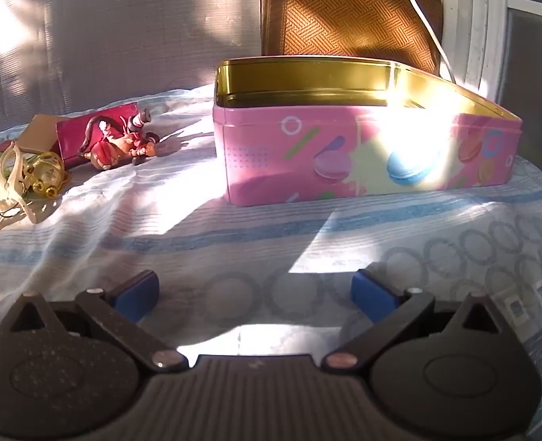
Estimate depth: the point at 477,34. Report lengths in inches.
15.3 inches.
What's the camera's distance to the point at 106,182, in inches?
9.3 inches.
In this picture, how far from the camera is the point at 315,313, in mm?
140 millimetres.
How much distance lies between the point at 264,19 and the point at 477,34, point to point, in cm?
43.4 centimetres.
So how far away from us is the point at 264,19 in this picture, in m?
0.380 metres.
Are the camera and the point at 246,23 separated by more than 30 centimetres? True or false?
True.
